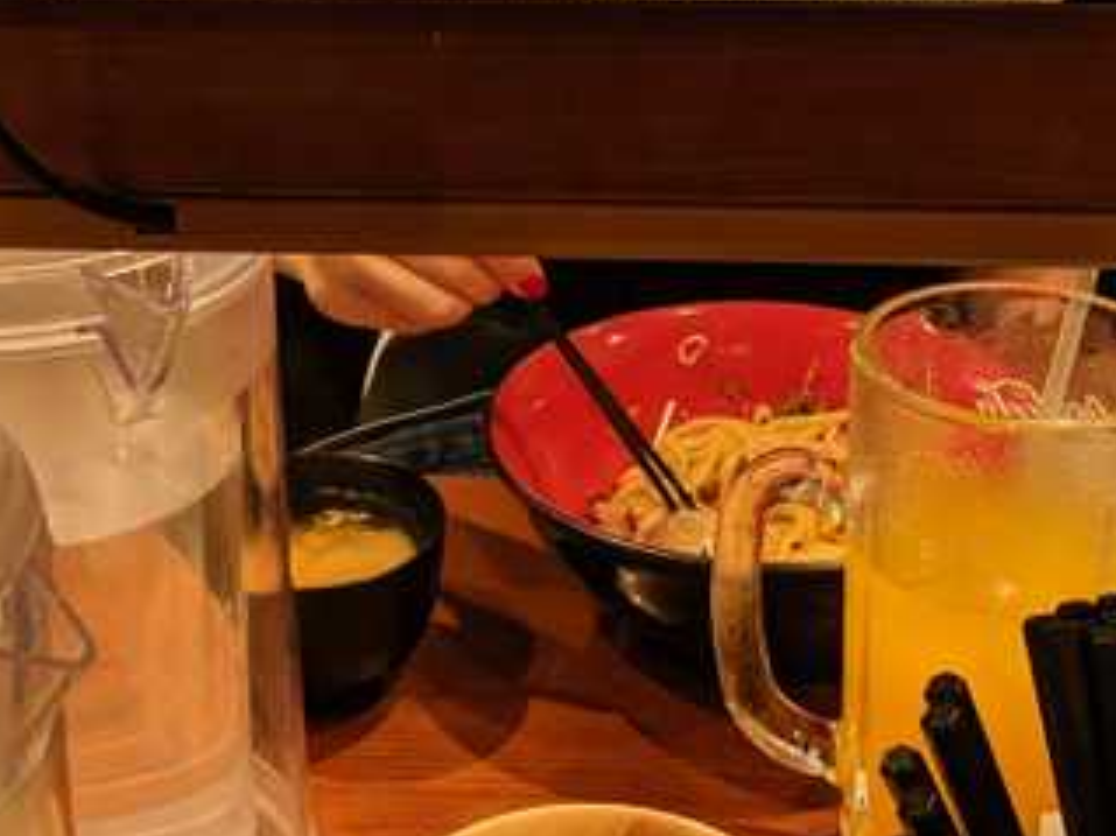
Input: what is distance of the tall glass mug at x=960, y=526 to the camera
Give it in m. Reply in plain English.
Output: The distance from the camera to the tall glass mug at x=960, y=526 is 0.75m.
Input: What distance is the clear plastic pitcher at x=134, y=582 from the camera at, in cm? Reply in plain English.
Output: Measured from the camera, the clear plastic pitcher at x=134, y=582 is 74cm away.
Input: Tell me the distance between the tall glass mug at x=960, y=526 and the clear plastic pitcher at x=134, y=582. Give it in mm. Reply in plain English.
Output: From the tall glass mug at x=960, y=526 to the clear plastic pitcher at x=134, y=582 it is 200mm.
